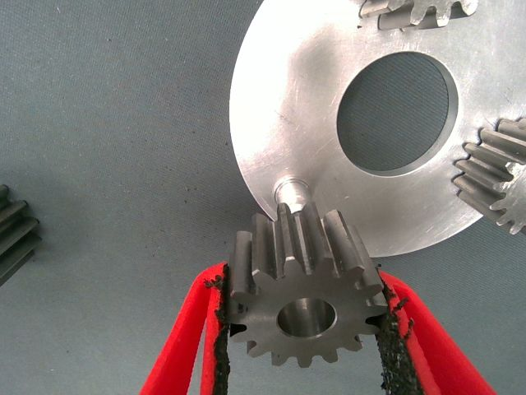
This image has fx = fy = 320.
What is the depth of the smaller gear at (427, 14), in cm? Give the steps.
True span ≈ 3.4 cm
Opposite edges: (360, 14), (470, 14)
Apparent span = 470 - 360 = 110 px
Distance from the camera = focal length · true span / apparent span = 320 · 3.4 / 110 = 9.9 cm
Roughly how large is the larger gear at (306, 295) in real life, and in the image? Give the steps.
True span ≈ 4.3 cm
Opposite edges: (302, 209), (310, 362)
Apparent span = √((310 - 302)² + (362 - 209)²) = 153 px
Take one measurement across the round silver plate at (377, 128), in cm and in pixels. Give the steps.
True span ≈ 10.6 cm
Opposite edges: (231, 128), (479, 128)
Apparent span = 479 - 231 = 248 px
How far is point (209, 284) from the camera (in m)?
0.079
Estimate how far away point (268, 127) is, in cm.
13.2
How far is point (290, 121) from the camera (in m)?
0.132
